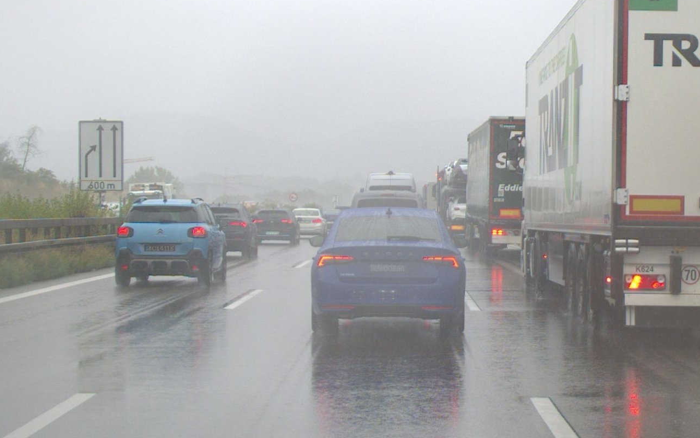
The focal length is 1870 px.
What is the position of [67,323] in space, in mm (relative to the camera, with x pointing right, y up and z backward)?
(-7995, -2932, -53219)

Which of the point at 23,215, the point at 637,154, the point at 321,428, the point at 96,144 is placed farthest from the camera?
the point at 96,144

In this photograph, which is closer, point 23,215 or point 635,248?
point 635,248

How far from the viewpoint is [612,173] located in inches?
744

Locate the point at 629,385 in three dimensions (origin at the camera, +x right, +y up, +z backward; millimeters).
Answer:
(2810, -1664, -18723)

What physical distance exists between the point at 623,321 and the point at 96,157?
35836 mm

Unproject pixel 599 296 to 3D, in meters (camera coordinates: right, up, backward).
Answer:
(2.53, -0.79, -18.90)

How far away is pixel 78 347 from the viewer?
53.4 meters

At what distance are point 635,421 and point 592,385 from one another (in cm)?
56

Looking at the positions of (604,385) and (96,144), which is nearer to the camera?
(604,385)

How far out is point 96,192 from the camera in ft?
175

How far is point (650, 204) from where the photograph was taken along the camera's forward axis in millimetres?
18795

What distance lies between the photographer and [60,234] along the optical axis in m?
43.4

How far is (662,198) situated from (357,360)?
3.85m

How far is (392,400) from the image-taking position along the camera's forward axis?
20.3 metres

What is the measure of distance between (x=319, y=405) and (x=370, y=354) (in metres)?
0.77

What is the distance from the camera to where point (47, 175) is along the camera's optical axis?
175ft

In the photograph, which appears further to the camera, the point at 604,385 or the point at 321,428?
the point at 321,428

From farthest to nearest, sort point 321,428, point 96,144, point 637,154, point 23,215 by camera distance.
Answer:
1. point 96,144
2. point 23,215
3. point 321,428
4. point 637,154

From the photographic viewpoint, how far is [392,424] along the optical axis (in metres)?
20.3

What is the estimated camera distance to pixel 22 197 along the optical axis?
46.4 m

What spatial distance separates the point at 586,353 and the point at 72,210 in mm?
31596

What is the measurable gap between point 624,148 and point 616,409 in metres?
2.61
